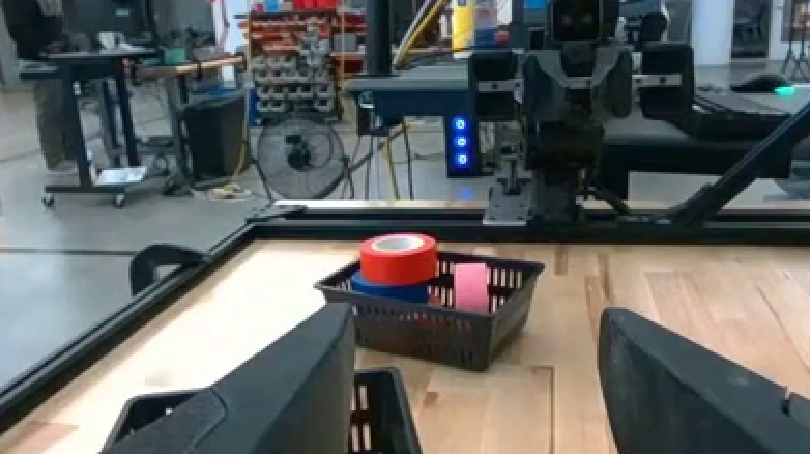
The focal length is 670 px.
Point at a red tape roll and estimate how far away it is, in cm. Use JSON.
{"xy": [398, 256], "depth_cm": 51.1}
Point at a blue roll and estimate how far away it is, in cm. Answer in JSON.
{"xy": [413, 293], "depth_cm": 51.9}
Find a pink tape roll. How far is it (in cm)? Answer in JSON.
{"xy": [473, 272], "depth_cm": 51.5}
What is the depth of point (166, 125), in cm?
420.7
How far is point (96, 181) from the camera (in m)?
3.820
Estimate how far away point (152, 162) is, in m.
4.042
